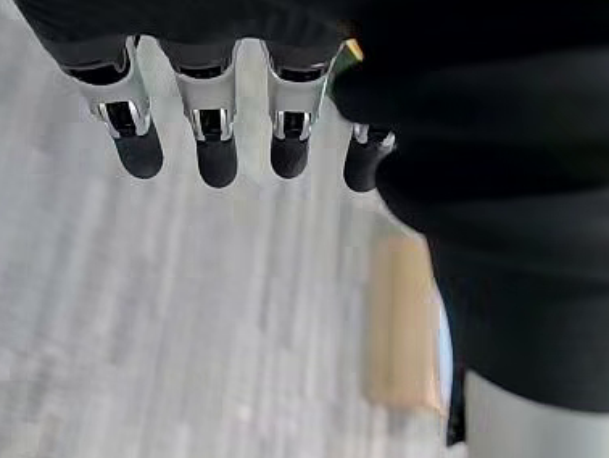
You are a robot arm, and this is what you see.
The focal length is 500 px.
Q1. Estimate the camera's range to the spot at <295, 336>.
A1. 0.880 metres

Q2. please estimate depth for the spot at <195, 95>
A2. 0.146 metres

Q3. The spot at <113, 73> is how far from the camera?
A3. 0.120 metres

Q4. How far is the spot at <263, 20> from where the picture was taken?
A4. 0.084 metres

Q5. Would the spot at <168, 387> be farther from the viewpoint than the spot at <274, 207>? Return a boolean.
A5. false

